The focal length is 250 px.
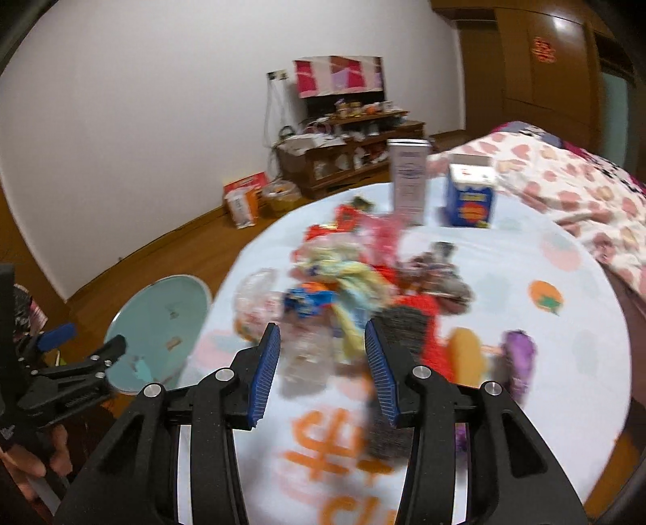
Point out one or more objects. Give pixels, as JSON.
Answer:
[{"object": "round white fruit-print tablecloth", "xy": [565, 323]}]

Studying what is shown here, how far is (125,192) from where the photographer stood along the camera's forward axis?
4.679 feet

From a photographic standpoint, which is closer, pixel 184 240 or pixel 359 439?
pixel 359 439

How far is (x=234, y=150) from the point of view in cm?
178.5

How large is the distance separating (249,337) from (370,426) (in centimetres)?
15.1

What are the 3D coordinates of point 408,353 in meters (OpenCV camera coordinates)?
(0.034, 0.034, 0.088)

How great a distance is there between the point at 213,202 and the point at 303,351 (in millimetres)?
2026

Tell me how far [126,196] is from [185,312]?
172.1 cm

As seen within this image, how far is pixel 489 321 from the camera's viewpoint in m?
0.22

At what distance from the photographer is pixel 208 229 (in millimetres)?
1839

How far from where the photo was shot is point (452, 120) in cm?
305.0

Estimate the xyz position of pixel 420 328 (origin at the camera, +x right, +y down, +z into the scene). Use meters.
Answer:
(0.081, 0.051, 0.184)

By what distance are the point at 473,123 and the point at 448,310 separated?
4.33 m

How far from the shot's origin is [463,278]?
10.61 inches

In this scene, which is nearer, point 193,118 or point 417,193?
point 417,193

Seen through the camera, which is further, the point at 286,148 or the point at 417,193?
the point at 286,148

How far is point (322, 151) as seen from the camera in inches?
67.61

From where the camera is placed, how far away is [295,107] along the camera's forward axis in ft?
6.05
